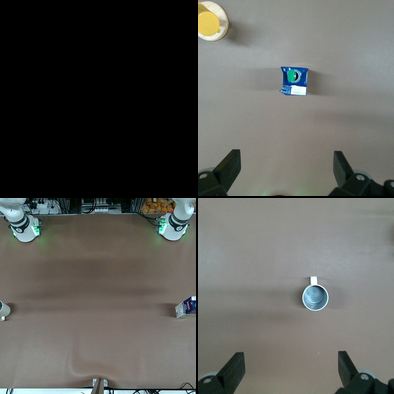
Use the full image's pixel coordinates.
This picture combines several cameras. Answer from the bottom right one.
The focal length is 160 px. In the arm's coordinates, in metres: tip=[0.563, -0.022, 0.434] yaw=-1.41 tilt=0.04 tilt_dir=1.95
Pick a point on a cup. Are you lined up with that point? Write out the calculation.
Cup: at (315, 296)
Going straight down, the gripper lands at: (302, 299)
Gap right in the image ≈ 0.044 m
Gap up in the image ≈ 0.004 m
Image right, in the arm's axes = (cos(yaw), sin(yaw)) = (cos(-1.41), sin(-1.41)) = (0.160, -0.987)
Image up, in the arm's axes = (-sin(yaw), cos(yaw)) = (0.987, 0.160)
Move = gap right · image right + gap up · image up = 0.044 · (0.160, -0.987) + 0.004 · (0.987, 0.160) = (0.011, -0.043) m
Target = tip + move = (0.563, -0.022) + (0.011, -0.043) = (0.574, -0.065) m
Length of the move = √(0.011² + (-0.043)²) = 0.044 m
Lined up (within 0.02 m)? 0.044 ≥ 0.02, so no
